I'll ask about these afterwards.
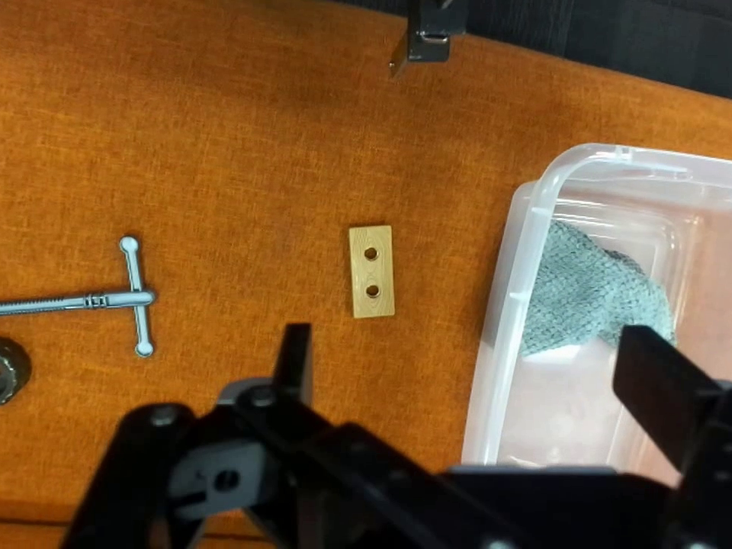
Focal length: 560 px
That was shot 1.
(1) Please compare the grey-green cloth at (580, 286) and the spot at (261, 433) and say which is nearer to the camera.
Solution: The spot at (261, 433) is closer.
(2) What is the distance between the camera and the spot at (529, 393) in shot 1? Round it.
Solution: Roughly 23 inches.
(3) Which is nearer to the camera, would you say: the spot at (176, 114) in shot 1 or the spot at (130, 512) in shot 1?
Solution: The spot at (130, 512) in shot 1, it seems.
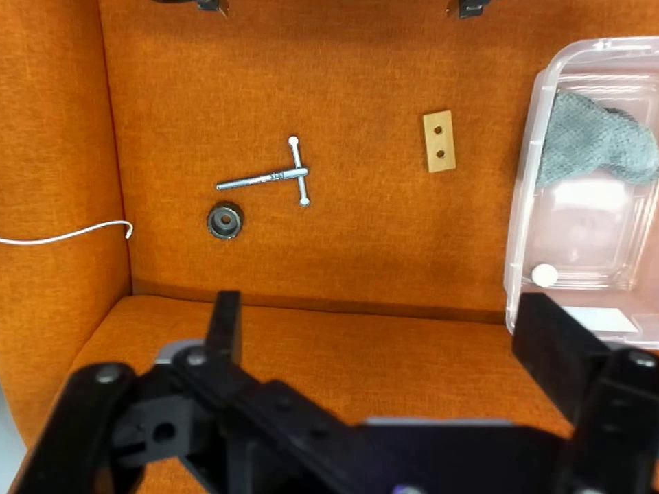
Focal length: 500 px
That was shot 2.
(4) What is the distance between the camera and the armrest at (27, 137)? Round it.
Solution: It's roughly 27 inches from the lens.
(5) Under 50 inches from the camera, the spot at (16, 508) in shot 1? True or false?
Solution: true
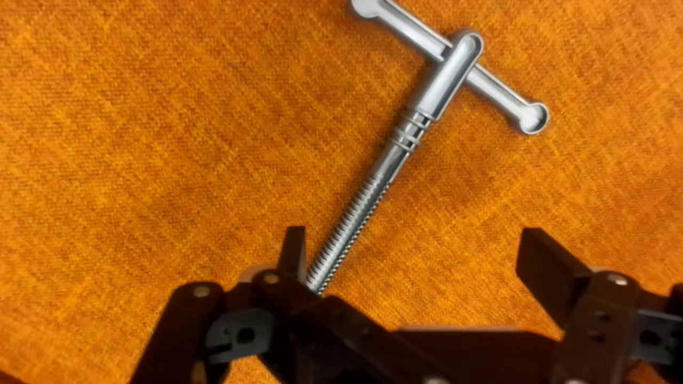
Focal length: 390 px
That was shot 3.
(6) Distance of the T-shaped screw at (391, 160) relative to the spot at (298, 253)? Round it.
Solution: My estimate is 3 inches.
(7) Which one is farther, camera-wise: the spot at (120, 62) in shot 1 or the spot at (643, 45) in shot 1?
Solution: The spot at (643, 45) in shot 1, by depth.
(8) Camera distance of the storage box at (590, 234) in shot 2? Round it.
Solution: Approximately 33 inches.
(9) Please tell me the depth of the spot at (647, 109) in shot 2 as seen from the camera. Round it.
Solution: Looks like 30 inches.
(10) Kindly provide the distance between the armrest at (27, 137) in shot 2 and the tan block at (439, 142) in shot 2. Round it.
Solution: I'd say 24 inches.
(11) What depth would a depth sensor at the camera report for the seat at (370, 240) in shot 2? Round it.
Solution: 34 inches from the camera.
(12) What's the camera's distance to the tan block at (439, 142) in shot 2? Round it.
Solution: Somewhere near 31 inches.
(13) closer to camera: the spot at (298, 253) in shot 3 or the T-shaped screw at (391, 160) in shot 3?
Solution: The spot at (298, 253) in shot 3 is nearer the lens.
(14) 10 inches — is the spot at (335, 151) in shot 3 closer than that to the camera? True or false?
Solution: true
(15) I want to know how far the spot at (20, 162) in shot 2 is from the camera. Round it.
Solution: The depth is 27 inches.
